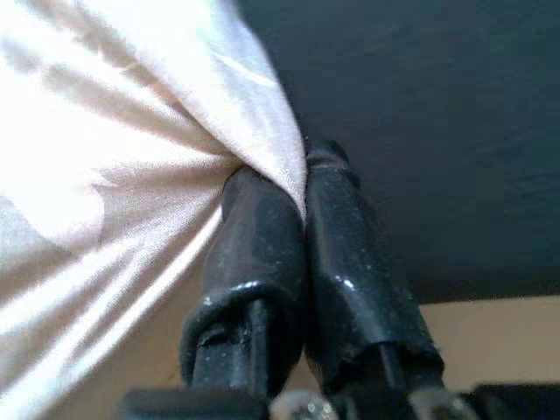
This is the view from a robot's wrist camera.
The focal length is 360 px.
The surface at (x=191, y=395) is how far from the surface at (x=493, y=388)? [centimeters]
4.6 cm
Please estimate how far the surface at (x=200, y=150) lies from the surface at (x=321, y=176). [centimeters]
2.9 cm
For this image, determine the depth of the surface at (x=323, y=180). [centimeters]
6.5 cm
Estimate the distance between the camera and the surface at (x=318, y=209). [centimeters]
6.1 cm
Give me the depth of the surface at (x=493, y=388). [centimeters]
5.3 cm
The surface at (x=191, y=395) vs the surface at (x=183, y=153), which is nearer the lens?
The surface at (x=191, y=395)
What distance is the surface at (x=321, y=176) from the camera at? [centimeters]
6.6 cm
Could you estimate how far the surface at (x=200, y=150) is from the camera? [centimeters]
7.8 cm
